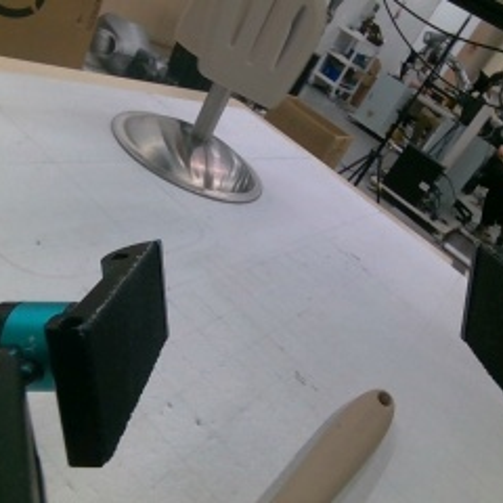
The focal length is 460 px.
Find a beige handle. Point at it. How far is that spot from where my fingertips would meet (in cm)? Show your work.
Where the fingertips would meet: pixel (311, 281), depth ≈ 11.4 cm
Beige handle: pixel (344, 443), depth ≈ 20.7 cm
Forward = object depth − fingertip depth = 20.7 − 11.4 = 9.3 cm
Right of the fingertips ≈ 2.3 cm
Down from the fingertips ≈ 8.0 cm
Total distance = √(forward² + right² + down²) = √(9.3² + 2.3² + 8.0²) = 12.5 cm
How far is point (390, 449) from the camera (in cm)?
24.5
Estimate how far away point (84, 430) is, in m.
0.070
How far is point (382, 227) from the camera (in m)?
0.549
